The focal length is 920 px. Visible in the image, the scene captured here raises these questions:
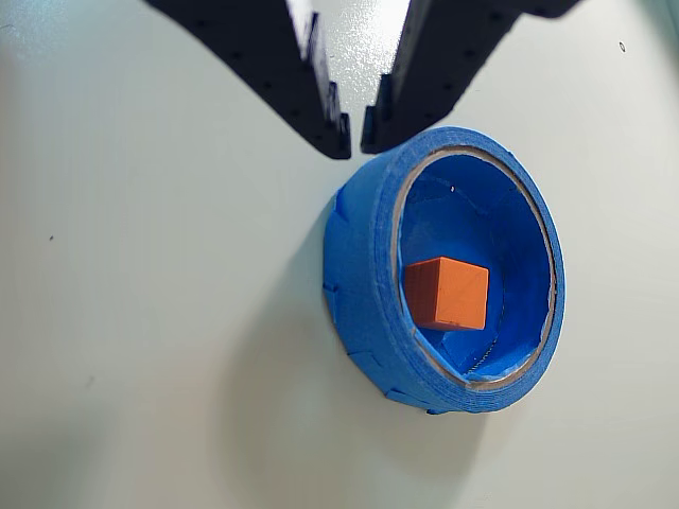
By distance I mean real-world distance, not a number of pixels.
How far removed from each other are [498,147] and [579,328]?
75 mm

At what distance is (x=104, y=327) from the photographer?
183 millimetres

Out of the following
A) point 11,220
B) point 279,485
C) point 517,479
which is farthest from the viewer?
point 517,479

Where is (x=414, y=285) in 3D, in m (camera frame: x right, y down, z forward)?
(0.019, 0.012, 0.234)

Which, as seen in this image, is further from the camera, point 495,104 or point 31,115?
point 495,104

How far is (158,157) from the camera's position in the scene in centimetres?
19.4

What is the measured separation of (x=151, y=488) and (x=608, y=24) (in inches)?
8.74

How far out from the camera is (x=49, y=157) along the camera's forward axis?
7.02 inches

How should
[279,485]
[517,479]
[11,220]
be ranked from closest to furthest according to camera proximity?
[11,220] → [279,485] → [517,479]

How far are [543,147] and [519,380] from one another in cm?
7.7

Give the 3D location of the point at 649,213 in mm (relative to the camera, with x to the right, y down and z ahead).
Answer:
(107, -10, 320)

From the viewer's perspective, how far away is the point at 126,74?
0.191 metres

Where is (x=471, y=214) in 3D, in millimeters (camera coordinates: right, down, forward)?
(36, -7, 253)

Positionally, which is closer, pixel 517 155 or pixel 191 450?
pixel 191 450

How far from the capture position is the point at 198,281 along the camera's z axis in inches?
7.79

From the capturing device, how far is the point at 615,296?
0.303 m

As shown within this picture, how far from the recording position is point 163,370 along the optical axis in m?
0.190

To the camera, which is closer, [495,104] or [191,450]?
[191,450]

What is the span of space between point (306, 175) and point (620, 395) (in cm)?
14.4

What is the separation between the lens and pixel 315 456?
8.45 inches

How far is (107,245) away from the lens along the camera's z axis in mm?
185

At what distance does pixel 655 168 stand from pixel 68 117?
21.8 centimetres

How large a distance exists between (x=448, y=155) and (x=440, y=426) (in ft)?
0.239
